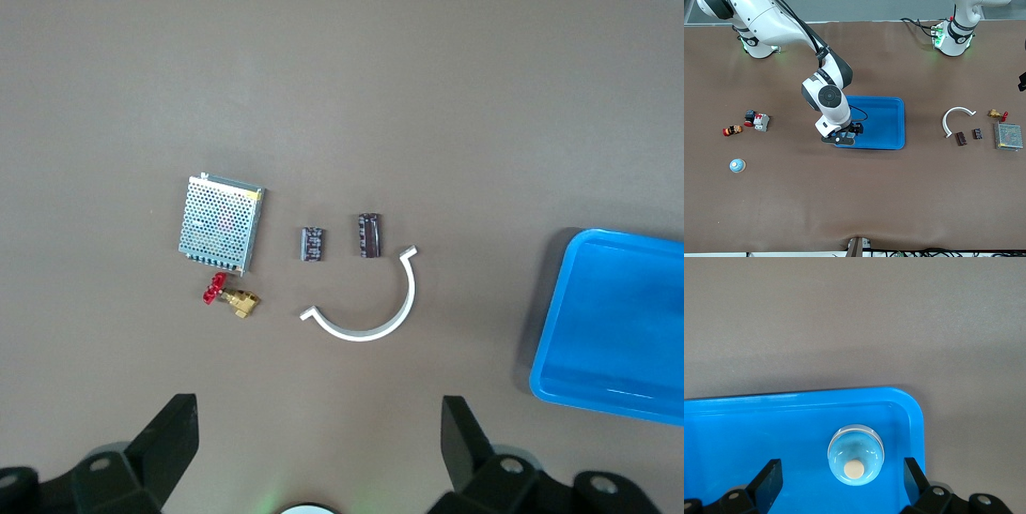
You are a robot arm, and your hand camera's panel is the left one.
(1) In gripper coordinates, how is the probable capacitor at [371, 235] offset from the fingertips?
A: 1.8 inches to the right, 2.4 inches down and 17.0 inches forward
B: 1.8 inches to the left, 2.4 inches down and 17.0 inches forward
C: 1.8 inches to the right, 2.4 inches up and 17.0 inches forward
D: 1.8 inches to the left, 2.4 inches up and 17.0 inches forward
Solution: C
